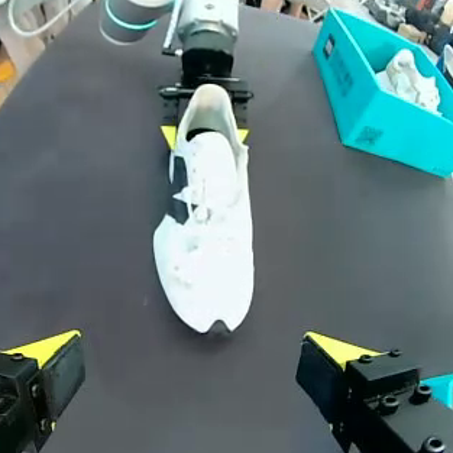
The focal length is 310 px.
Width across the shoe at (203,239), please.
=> 0.091 m.
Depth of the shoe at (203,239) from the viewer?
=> 0.303 m.
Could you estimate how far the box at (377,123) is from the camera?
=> 0.430 m.
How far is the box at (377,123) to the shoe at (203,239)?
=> 0.378 m.
